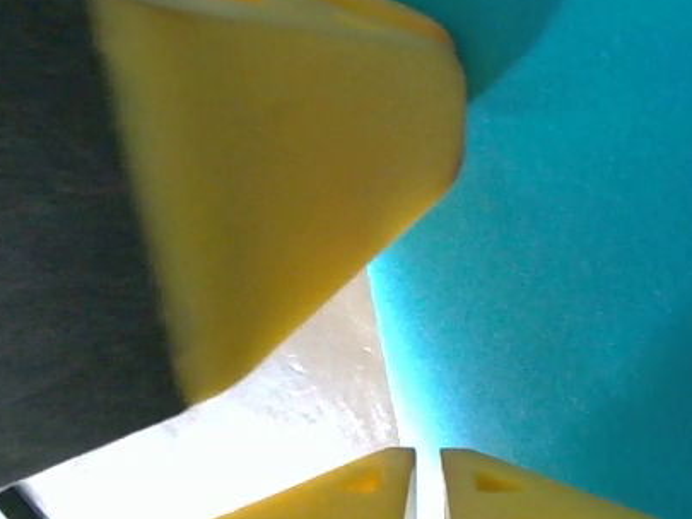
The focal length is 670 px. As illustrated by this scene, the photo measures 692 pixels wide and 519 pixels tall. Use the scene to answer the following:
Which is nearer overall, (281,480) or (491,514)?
(491,514)

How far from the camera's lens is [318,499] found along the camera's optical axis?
0.076m

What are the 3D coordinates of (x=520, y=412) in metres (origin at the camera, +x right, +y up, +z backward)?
(0.027, -0.023, -0.101)

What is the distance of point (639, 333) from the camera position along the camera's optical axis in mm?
81

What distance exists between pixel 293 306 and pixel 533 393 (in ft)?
0.160

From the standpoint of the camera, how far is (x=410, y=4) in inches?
3.43

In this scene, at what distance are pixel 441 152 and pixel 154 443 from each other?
164 millimetres

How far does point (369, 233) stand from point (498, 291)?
0.107 feet

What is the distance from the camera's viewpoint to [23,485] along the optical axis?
1.161 feet

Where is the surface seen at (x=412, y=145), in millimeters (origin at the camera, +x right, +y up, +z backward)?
(7, 12, -70)

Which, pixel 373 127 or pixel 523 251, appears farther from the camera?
pixel 523 251

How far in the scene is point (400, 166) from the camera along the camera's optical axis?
70mm

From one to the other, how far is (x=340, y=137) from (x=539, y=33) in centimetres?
3.1

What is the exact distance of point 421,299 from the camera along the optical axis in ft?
0.351

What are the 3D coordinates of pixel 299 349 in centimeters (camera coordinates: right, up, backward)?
(-0.9, -1.8, -13.7)

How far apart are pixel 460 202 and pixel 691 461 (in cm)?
4.6

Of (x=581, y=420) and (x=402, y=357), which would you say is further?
(x=402, y=357)

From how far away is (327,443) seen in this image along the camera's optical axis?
0.142 m

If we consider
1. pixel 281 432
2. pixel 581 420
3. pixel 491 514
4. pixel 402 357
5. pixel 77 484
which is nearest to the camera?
pixel 491 514

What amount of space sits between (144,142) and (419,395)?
0.078m

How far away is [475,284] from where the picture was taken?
97 mm

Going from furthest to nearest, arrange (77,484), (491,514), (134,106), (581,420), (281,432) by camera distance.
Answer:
(77,484) → (281,432) → (581,420) → (491,514) → (134,106)

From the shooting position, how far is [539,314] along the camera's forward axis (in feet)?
0.300
